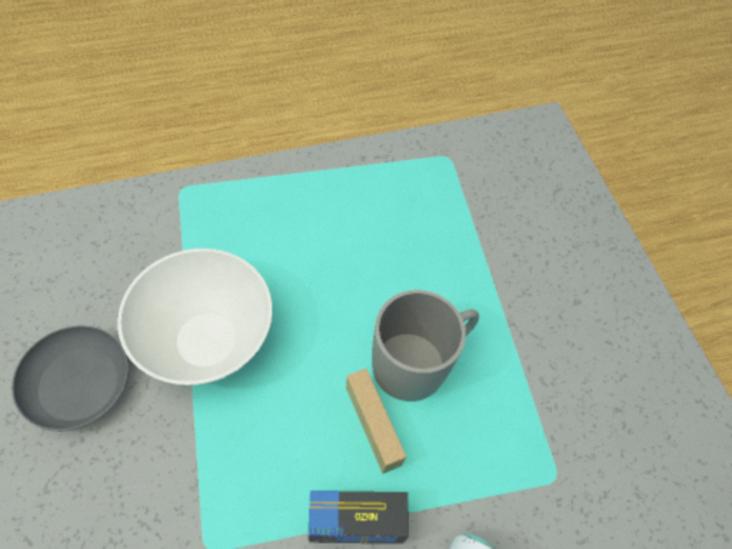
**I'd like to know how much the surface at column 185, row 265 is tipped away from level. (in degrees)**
66°.

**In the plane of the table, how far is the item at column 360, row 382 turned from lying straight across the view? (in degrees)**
67°.

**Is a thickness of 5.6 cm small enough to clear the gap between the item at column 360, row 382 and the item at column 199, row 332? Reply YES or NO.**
YES.

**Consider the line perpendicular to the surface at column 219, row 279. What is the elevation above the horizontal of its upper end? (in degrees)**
33°.

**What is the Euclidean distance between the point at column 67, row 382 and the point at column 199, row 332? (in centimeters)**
14.4 cm.

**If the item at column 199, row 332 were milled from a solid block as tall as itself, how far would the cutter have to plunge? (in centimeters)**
6.7 cm.

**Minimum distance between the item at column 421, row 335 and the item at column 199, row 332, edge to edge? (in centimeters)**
10.6 cm.

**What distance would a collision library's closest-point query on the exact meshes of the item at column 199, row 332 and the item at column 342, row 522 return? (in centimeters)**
13.5 cm.

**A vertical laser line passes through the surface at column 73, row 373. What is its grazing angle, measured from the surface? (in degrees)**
90°.

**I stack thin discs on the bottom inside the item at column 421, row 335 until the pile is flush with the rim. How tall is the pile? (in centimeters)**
9.4 cm.

